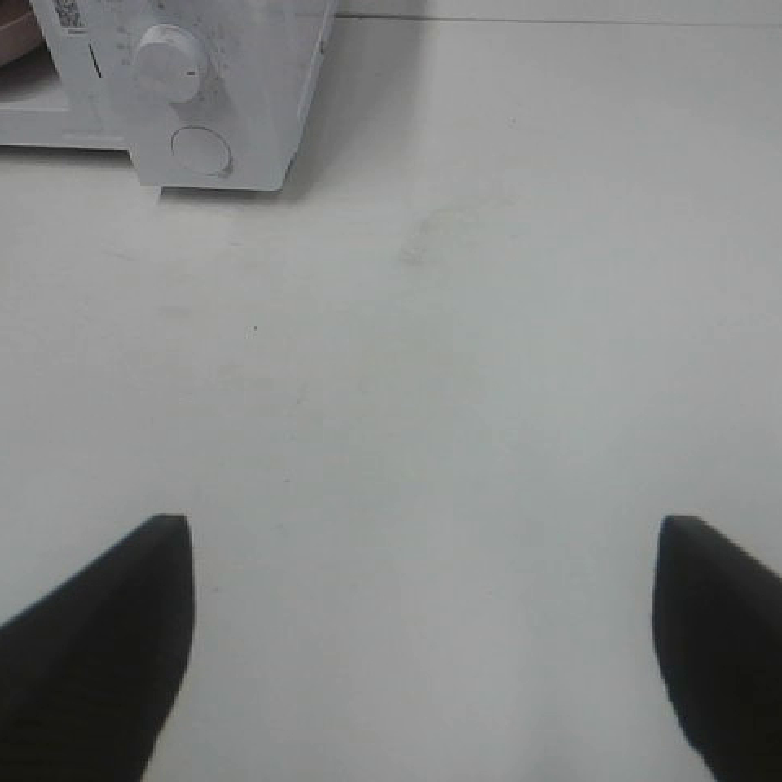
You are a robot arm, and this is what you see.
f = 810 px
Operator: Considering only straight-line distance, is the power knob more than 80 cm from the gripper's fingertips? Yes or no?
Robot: No.
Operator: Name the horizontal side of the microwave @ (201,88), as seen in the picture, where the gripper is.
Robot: Right.
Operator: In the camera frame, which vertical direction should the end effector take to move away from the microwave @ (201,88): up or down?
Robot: Down.
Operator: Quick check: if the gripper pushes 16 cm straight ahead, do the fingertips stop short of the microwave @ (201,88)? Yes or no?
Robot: Yes.
